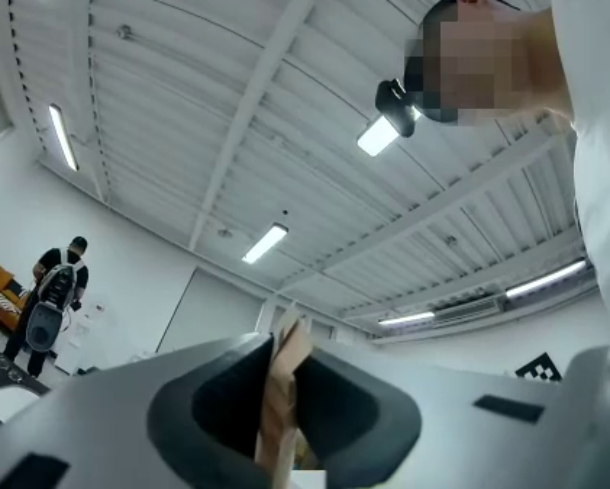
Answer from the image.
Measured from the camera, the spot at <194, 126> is 180 centimetres away.
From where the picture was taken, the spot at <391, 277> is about 346 centimetres away.
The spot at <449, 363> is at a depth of 378 centimetres.
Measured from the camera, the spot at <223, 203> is 271 centimetres away.
